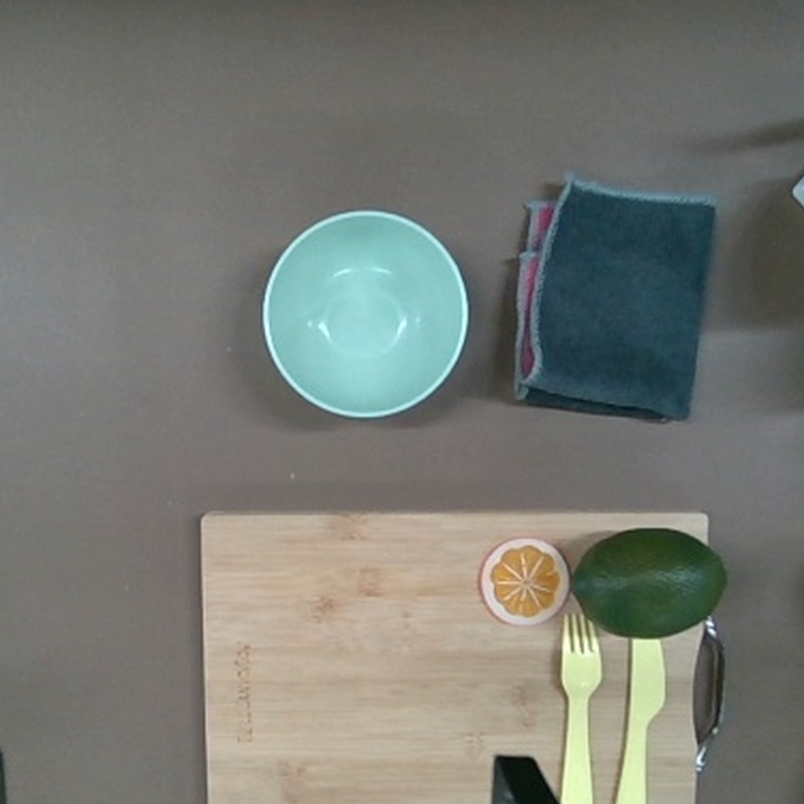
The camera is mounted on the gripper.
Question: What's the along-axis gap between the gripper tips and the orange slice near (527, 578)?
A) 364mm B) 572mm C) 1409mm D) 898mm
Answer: A) 364mm

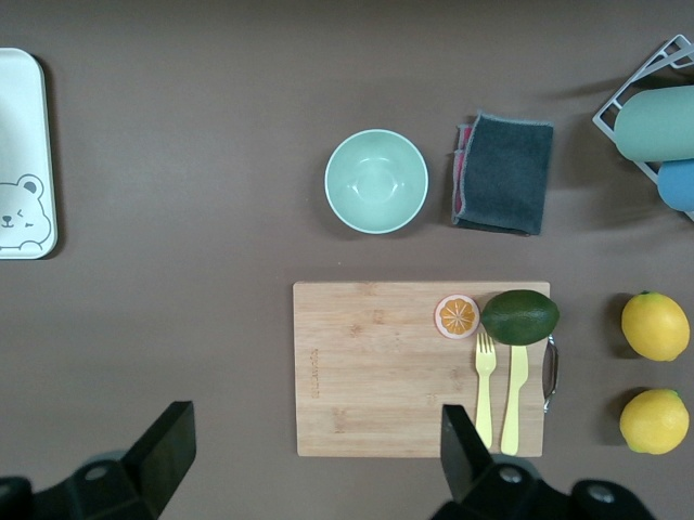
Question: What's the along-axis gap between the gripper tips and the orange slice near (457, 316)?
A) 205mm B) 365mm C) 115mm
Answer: B) 365mm

